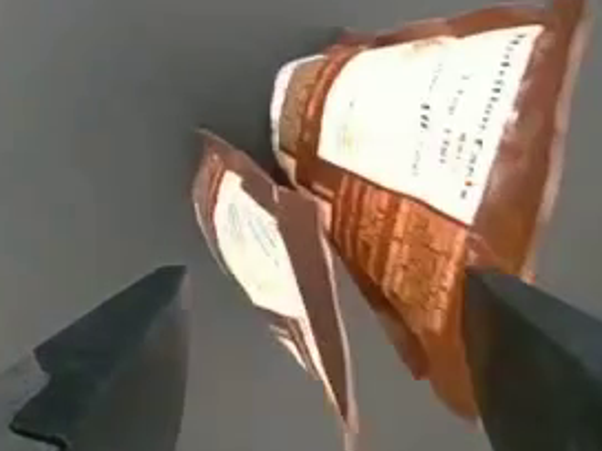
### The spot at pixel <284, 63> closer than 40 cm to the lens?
Yes.

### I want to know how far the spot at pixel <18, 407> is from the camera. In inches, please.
2.5 in.

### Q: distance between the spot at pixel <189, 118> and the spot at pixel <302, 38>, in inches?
1.7 in.

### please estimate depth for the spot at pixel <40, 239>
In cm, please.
21.5 cm.

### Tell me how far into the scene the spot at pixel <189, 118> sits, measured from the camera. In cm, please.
21.9 cm.

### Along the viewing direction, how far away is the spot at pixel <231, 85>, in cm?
22.0 cm.

